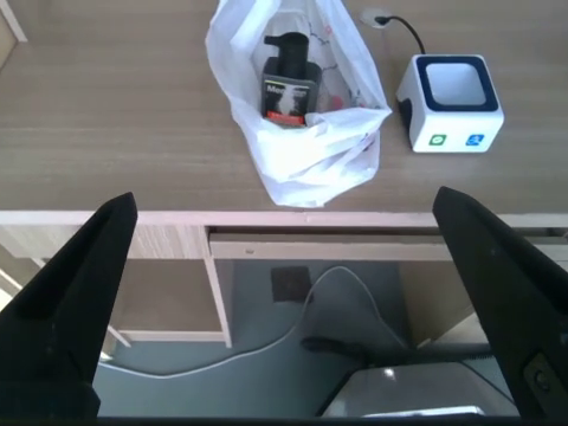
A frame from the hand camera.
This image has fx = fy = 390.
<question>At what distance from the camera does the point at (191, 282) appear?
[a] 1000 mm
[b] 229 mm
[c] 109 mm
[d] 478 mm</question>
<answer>a</answer>
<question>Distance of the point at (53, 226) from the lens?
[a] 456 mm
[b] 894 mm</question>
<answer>a</answer>
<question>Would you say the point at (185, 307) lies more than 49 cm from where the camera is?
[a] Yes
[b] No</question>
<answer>a</answer>
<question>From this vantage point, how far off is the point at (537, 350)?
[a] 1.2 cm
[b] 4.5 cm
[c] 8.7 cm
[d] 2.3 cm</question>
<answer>c</answer>
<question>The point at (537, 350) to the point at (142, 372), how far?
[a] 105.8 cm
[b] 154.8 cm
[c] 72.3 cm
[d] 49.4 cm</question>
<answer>a</answer>
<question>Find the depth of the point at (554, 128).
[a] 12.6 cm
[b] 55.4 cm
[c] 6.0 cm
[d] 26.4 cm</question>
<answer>b</answer>
